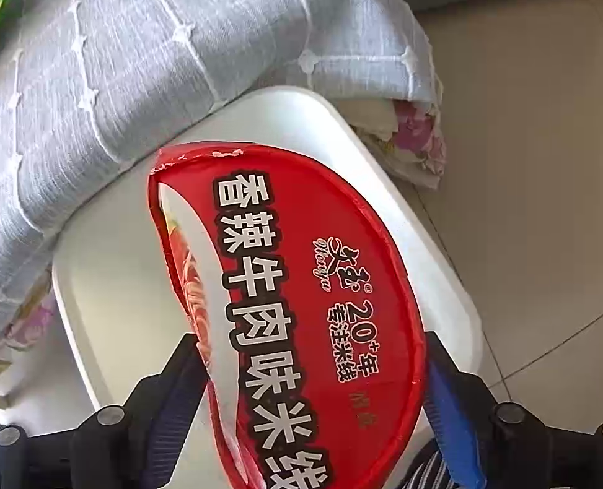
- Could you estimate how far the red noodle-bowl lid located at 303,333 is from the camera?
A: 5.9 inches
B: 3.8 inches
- B
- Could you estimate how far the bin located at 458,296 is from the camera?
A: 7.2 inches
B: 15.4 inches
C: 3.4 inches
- A
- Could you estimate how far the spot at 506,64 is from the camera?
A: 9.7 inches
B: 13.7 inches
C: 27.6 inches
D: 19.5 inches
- D
